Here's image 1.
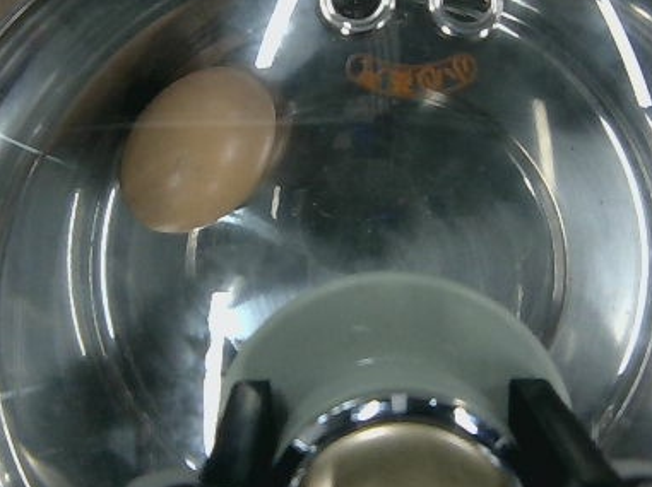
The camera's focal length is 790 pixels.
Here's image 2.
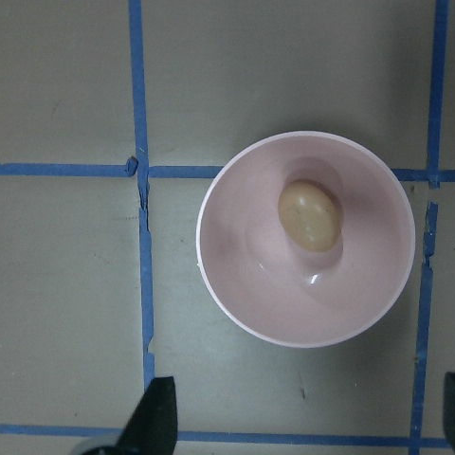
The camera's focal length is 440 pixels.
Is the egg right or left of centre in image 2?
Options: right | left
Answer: right
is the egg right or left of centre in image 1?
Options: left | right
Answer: left
